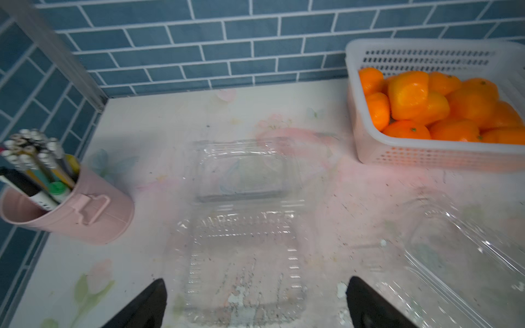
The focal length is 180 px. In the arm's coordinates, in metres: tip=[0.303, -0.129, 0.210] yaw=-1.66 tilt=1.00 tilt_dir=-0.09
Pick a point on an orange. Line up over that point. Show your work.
Orange: pixel (409, 84)
Spot straight below the gripper: (256, 286)
Error right in the image ≈ 0.251 m
Error up in the image ≈ 0.267 m
Image right, in the arm's axes = (cos(yaw), sin(yaw)) = (cos(-1.66), sin(-1.66)) = (-0.089, -0.996)
Image up, in the arm's axes = (-sin(yaw), cos(yaw)) = (0.996, -0.089)
Move = error right × image right + error up × image up = 0.251 × (-0.089, -0.996) + 0.267 × (0.996, -0.089) = (0.244, -0.274) m
New position = tip + move = (0.303, -0.129) + (0.244, -0.274) = (0.547, -0.403) m
Length of the move = √(0.244² + (-0.274)²) = 0.367 m
Lined up before moving (within 0.02 m)? 0.367 ≥ 0.02, so no
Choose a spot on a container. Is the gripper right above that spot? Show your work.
Container: pixel (93, 215)
Spot straight below the gripper: (256, 286)
Error right in the image ≈ -0.233 m
Error up in the image ≈ 0.083 m
Image right, in the arm's axes = (cos(yaw), sin(yaw)) = (cos(-1.66), sin(-1.66)) = (-0.089, -0.996)
Image up, in the arm's axes = (-sin(yaw), cos(yaw)) = (0.996, -0.089)
Move = error right × image right + error up × image up = -0.233 × (-0.089, -0.996) + 0.083 × (0.996, -0.089) = (0.103, 0.225) m
New position = tip + move = (0.303, -0.129) + (0.103, 0.225) = (0.406, 0.096) m
Length of the move = √(0.103² + 0.225²) = 0.247 m
Lined up (within 0.02 m)? 0.247 ≥ 0.02, so no
